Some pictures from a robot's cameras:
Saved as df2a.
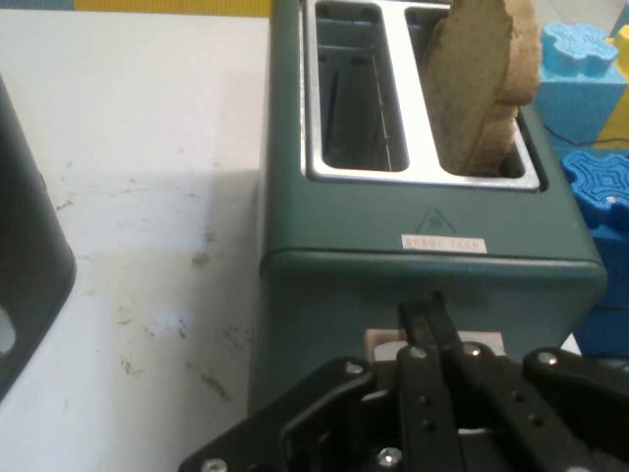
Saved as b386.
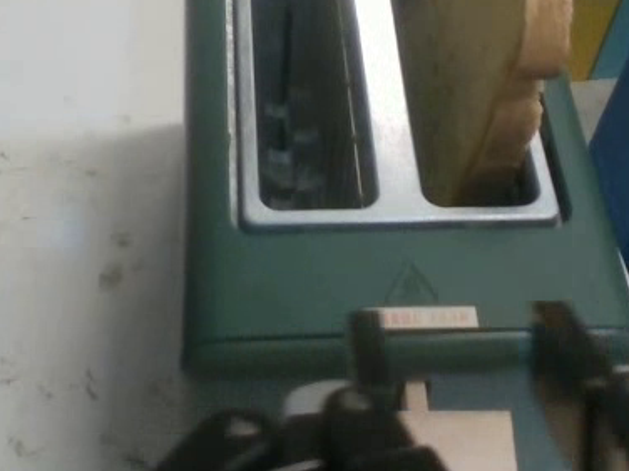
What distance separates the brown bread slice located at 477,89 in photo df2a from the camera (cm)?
26.2
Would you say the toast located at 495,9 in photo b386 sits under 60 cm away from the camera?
Yes
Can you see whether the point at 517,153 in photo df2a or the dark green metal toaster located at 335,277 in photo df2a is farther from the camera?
point at 517,153 in photo df2a
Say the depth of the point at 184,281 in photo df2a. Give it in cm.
38.2
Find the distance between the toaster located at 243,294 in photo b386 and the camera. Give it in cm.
27.5
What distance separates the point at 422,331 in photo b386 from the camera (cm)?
27.3
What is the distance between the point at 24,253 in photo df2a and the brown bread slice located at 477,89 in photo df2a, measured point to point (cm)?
23.7
